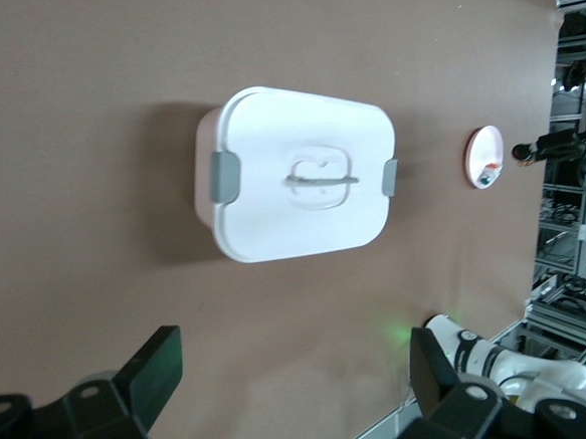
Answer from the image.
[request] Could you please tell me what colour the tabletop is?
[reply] The tabletop is a brownish beige.
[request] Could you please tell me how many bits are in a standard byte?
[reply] Eight bits
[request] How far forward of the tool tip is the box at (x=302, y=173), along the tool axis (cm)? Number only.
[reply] 40.5
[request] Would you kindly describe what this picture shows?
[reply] A white lidded container with grey clips sits on a brownish table near a small white dish holding a few little items, with dark gripper fingers at the edge and robotic equipment in the background.
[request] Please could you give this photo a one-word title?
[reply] Container
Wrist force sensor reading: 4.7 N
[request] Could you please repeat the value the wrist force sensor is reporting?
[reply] 4.7 N
